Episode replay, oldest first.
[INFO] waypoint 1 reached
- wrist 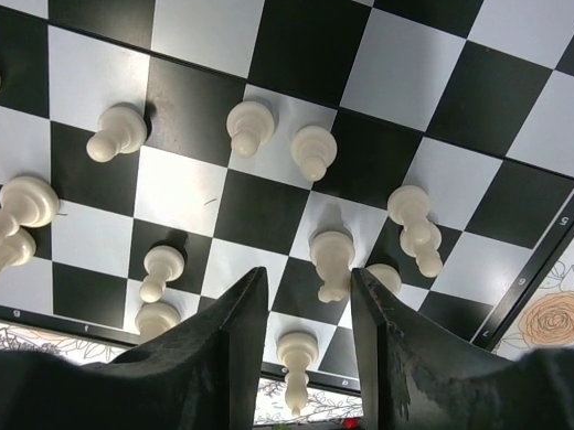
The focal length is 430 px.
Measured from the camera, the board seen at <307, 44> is 14 centimeters away.
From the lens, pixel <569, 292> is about 20 centimeters away.
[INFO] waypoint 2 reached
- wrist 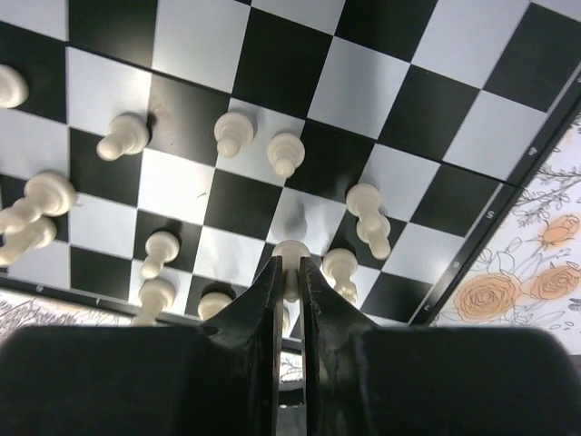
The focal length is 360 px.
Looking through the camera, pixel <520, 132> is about 15 centimeters away.
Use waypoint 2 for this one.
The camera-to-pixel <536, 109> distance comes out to 14 centimeters.
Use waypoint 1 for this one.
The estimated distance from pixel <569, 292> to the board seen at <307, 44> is 17 centimeters.
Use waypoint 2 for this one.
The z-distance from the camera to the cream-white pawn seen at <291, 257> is 15 centimeters.
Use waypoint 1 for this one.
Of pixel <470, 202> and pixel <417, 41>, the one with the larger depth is pixel <470, 202>.
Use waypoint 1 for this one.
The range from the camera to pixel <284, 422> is 26 centimeters.
